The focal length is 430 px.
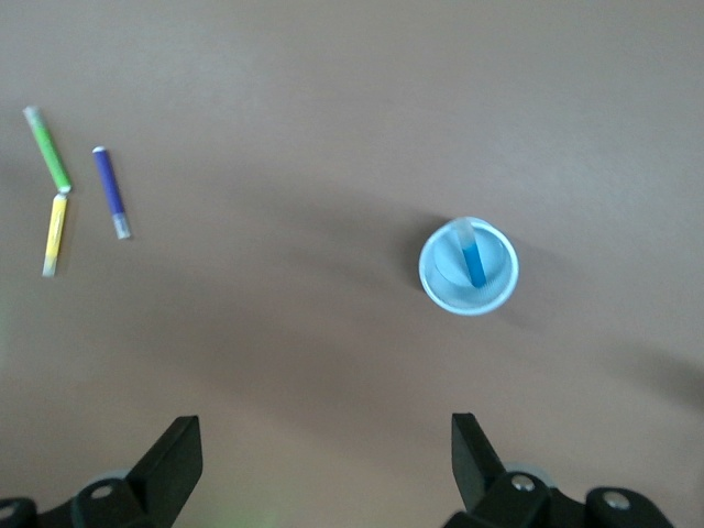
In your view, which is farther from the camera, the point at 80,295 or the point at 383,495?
the point at 80,295

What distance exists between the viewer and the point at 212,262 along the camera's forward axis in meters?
0.587

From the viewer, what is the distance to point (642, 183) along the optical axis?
17.01 inches

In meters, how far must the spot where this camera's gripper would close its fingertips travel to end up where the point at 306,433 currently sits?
0.464

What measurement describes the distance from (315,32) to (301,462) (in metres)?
0.564

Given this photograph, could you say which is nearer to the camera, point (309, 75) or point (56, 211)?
point (309, 75)

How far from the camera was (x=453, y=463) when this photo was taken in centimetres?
14.3

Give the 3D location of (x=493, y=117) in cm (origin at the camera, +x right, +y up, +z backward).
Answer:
(15.1, 16.2, -46.1)

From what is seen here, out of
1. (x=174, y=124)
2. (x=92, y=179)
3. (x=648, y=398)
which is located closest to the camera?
(x=648, y=398)

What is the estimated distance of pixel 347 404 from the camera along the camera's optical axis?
1.853 feet

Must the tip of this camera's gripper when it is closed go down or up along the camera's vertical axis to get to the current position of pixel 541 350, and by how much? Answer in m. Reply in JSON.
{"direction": "down", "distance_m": 0.037}

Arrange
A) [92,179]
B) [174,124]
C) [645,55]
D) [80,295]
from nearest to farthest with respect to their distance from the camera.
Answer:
1. [645,55]
2. [174,124]
3. [92,179]
4. [80,295]

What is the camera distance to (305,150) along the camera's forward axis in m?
0.526

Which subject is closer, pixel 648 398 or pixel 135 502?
pixel 135 502

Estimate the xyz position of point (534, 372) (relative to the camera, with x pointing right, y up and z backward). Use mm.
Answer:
(208, -124, -491)

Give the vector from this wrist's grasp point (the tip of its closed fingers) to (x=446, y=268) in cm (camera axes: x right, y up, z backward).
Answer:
(11.6, 5.6, -32.6)

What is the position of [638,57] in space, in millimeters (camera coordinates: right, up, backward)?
(280, 206, -416)

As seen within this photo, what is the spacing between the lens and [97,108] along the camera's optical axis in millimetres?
600

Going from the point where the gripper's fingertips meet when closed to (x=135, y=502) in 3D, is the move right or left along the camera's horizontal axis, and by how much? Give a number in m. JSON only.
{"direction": "left", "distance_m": 0.042}

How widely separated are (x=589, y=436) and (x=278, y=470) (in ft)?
1.353

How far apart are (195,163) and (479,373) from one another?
17.92 inches

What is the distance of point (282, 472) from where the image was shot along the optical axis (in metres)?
0.612

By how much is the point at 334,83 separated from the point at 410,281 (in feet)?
0.828

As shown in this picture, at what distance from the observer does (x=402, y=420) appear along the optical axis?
0.547m

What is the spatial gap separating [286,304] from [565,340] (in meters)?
0.342

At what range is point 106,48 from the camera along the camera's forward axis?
581mm

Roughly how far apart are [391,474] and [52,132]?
2.275 ft
